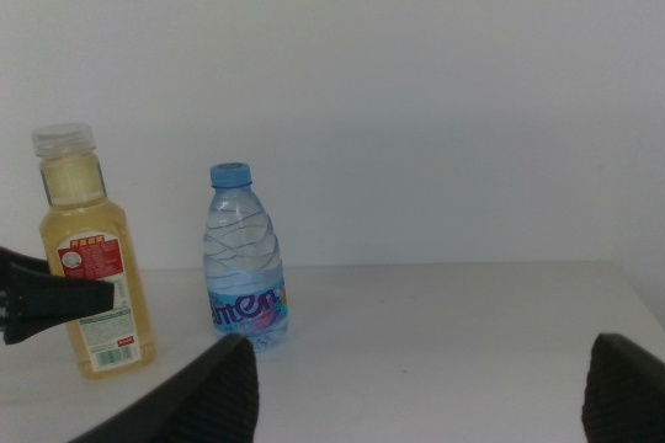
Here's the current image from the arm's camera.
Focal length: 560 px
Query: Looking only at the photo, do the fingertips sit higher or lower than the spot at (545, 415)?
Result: Higher.
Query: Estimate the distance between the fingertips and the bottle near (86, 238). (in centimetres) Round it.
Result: 37 cm.
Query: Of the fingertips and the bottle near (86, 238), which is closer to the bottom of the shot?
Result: The fingertips.
